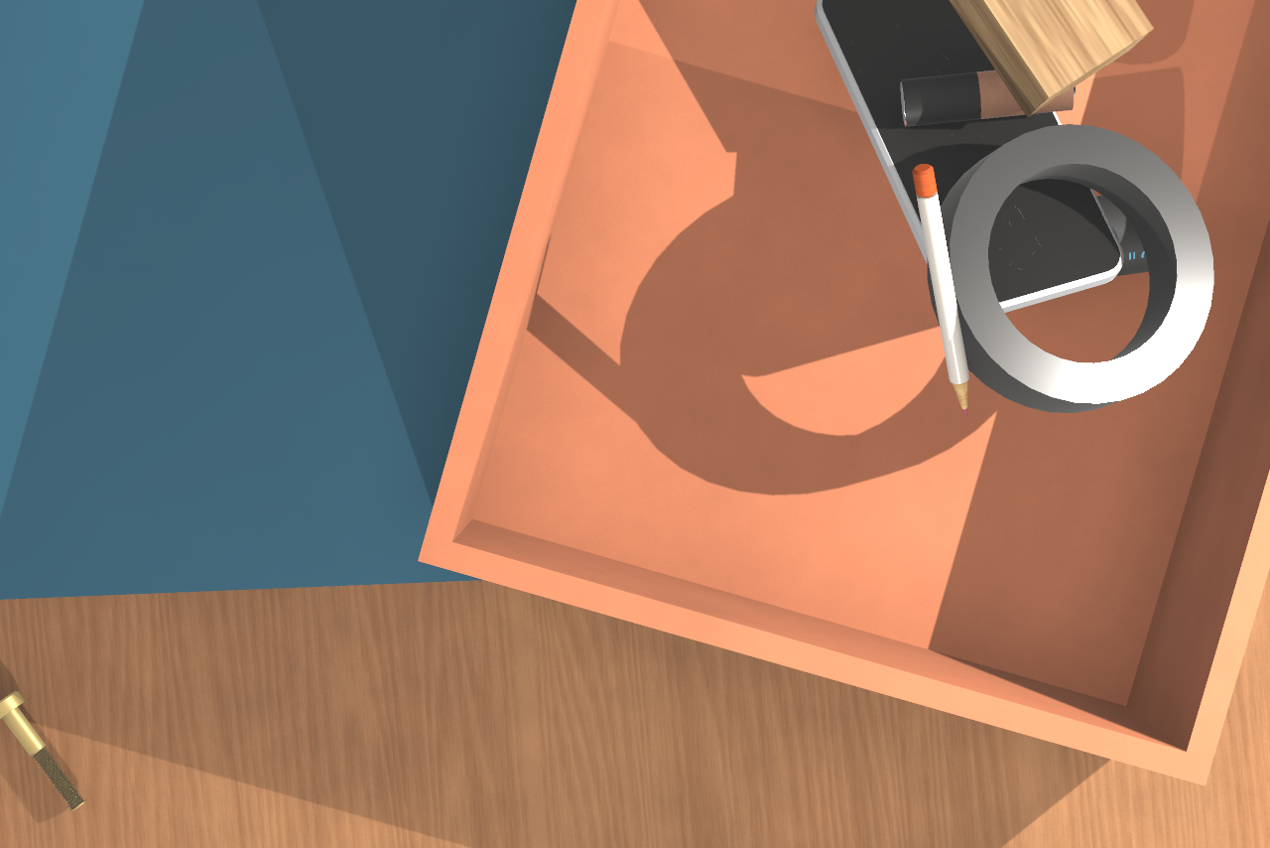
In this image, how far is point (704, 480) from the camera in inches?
41.86

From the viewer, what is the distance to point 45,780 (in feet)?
3.516

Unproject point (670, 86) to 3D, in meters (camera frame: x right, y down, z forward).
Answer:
(0.014, -0.137, 1.058)

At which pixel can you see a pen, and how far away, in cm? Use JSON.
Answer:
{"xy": [942, 280], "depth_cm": 94.6}

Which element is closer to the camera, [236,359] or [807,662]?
[807,662]

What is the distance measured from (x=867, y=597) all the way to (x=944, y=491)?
2.11 inches

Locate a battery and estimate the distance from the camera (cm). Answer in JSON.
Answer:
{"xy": [964, 98], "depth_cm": 99.5}

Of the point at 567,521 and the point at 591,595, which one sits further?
the point at 567,521

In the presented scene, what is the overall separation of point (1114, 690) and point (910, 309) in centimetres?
17.8

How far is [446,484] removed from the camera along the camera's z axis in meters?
0.946

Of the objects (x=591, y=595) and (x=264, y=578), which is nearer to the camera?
(x=591, y=595)

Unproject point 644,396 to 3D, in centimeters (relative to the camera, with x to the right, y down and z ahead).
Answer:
(0.4, -1.1, 106.2)

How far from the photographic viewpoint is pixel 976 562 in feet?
3.492

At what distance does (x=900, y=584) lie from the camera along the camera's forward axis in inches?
41.92

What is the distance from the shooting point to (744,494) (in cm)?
106.3

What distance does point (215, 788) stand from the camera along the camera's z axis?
3.516ft

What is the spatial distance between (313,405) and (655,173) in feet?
0.557

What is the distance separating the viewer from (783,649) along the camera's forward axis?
948 mm

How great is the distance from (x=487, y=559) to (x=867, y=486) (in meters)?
0.191
